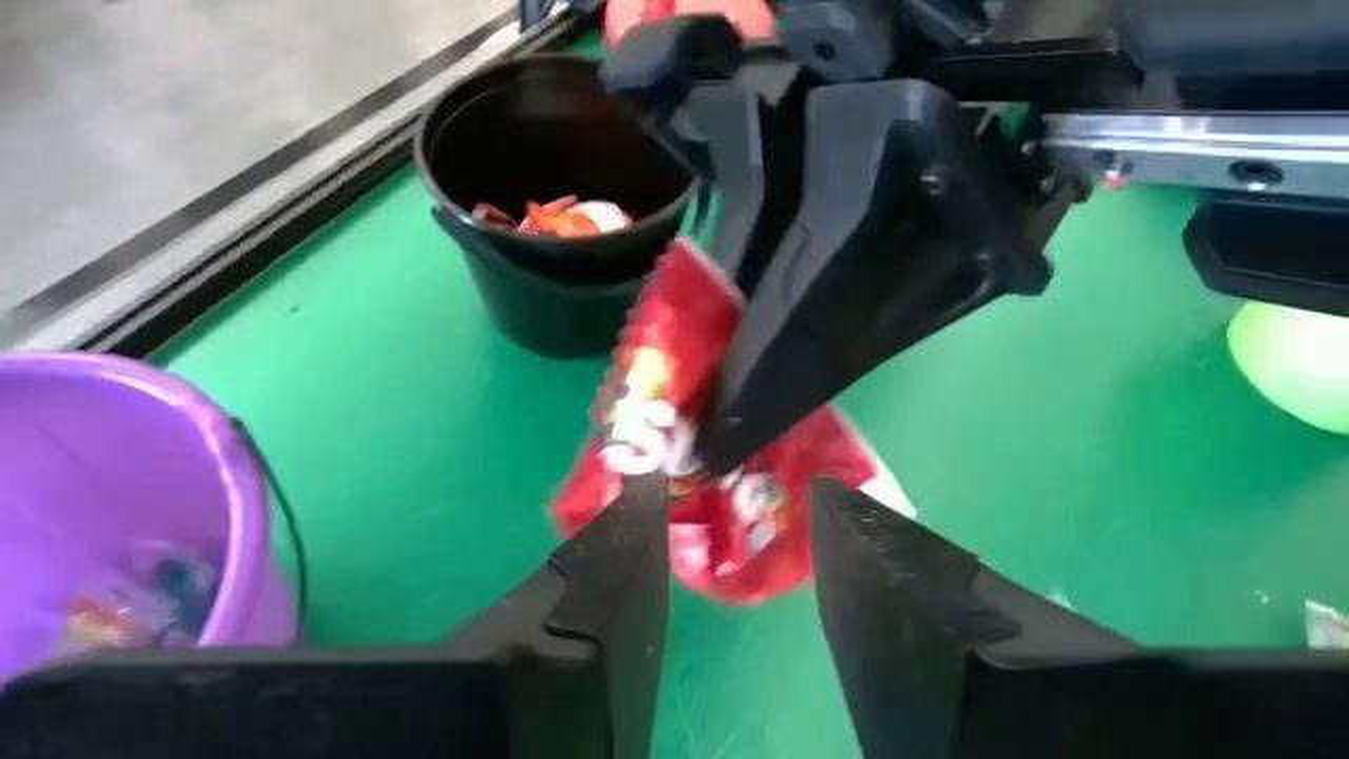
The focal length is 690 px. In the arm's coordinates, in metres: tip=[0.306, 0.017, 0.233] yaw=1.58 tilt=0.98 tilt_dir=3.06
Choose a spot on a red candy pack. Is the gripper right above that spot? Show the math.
Red candy pack: at (738, 513)
Where the gripper would land: (634, 740)
Gap right in the picture ≈ 0.007 m
Gap up in the picture ≈ 0.017 m
Picture right, in the arm's axes = (cos(yaw), sin(yaw)) = (cos(1.58), sin(1.58)) = (-0.009, 1.000)
Picture up, in the arm's axes = (-sin(yaw), cos(yaw)) = (-1.000, -0.009)
Move = gap right × picture right + gap up × picture up = 0.007 × (-0.009, 1.000) + 0.017 × (-1.000, -0.009) = (-0.017, 0.007) m
New position = tip + move = (0.306, 0.017) + (-0.017, 0.007) = (0.289, 0.024) m
Distance to move = √((-0.017)² + 0.007²) = 0.018 m
Lined up (within 0.02 m)? 0.018 < 0.02, so yes
